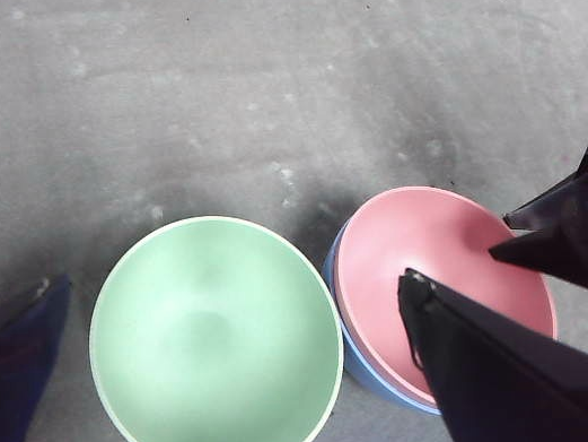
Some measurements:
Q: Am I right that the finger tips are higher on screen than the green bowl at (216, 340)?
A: Yes
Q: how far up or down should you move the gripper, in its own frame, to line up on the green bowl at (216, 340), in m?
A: 0.163 metres down
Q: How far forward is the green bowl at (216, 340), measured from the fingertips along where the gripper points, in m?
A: About 0.191 metres
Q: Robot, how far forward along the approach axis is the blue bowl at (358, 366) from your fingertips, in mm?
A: About 156 millimetres
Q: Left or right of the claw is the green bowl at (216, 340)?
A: Left
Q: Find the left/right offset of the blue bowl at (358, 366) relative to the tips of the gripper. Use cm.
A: 7.9 centimetres right
